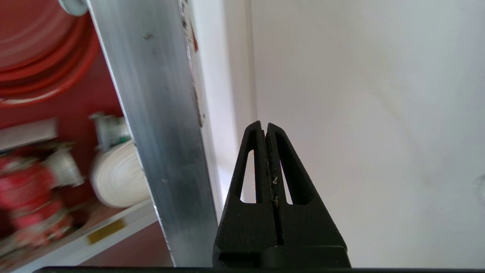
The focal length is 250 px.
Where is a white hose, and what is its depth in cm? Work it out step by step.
Position in the image: (118, 181)
Opposite edges: (108, 151), (127, 206)
Size in pixels = sqrt((127 - 108)^2 + (206 - 151)^2) = 58 px
Real size ≈ 16.5 cm
Depth = focal length * real size / size in pixels = 250 * 16.5 / 58 = 71.1 cm
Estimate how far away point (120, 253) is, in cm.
69.4
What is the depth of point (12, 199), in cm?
53.3
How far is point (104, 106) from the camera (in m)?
0.70
